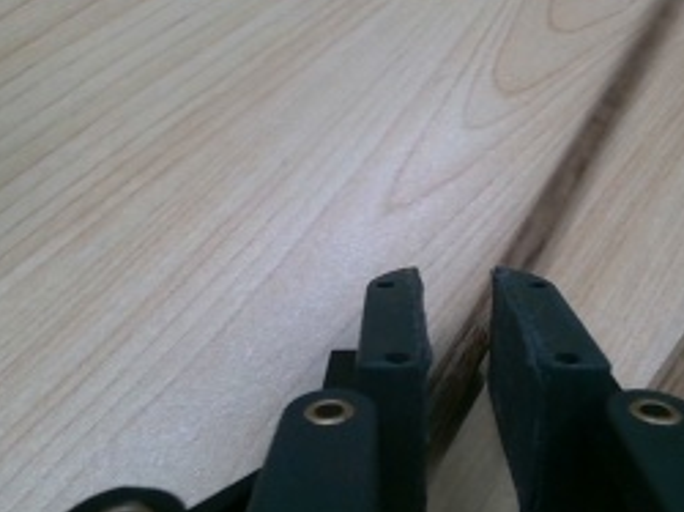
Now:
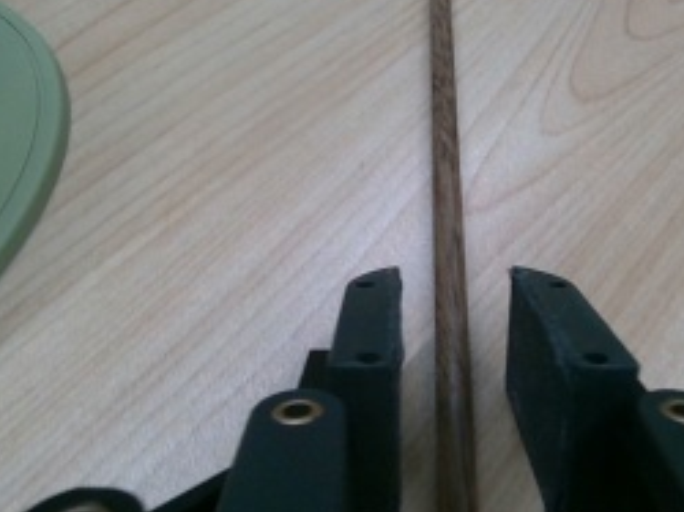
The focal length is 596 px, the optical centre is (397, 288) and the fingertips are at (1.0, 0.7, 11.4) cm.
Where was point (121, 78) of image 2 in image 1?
[32, 75]
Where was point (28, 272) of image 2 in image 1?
out of view
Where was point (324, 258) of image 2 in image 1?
[246, 258]
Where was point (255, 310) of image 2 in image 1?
[175, 314]
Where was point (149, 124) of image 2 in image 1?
[62, 123]
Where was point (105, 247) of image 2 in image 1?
[16, 253]
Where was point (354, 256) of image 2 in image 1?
[276, 255]
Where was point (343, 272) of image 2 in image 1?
[266, 272]
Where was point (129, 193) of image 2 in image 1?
[42, 195]
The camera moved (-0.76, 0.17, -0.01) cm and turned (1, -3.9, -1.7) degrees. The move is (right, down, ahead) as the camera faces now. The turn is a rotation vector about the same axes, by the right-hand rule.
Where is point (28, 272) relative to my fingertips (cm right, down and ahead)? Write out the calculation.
In image 1: out of view, so can't triangulate
Depth by eye ≈ 12.7 cm
Right of the camera = (x - centre x) * depth / focal length = (28 - 397) * 12.7 / 596 = -7.9 cm
Down from the camera = (y - centre y) * depth / focal length = (272 - 288) * 12.7 / 596 = -0.3 cm
Offset = (right, down, depth) - fingertips = (-7.9, -0.3, 12.7) - (1.0, 0.7, 11.4) = (-8.9, -1.0, 1.3) cm
Between the fingers? no
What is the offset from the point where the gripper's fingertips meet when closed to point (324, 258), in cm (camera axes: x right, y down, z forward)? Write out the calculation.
In image 1: (246, 258)
Lens distortion: small
With the camera's turn undone = (246, 258) rotated by (-1, 3.9, 1.7) degrees = (289, 265)
Shift in x = 289 - 324 = -35 px
Pixels from centre = 289 - 397 = -108 px
Depth = (focal length * move right - pixels from centre * move ahead) / shift = (596 * (-0.76) - (-108) * (-0.01)) / (-35) = (-452.96 - 1.08) / (-35) = -454.04 / (-35) = 13.0 cm
Right of the camera = (x - centre x) * depth / focal length = (324 - 397) * 13.0 / 596 = -1.6 cm
Down from the camera = (y - centre y) * depth / focal length = (258 - 288) * 13.0 / 596 = -0.7 cm
Offset = (right, down, depth) - fingertips = (-1.6, -0.7, 13.0) - (1.0, 0.7, 11.4) = (-2.6, -1.4, 1.6) cm
Between the fingers? no
